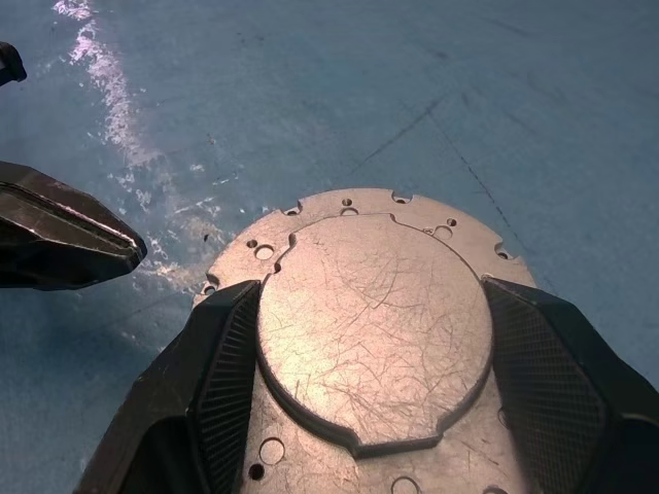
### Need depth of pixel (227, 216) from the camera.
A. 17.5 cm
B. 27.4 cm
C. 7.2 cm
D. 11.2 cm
A

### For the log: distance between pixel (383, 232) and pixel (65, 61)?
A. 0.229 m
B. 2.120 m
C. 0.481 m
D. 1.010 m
A

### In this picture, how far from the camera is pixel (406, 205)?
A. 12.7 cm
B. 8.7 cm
A

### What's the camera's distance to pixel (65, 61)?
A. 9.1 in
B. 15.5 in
A

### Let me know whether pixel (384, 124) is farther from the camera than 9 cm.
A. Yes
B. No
A

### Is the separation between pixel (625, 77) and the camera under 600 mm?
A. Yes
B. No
A

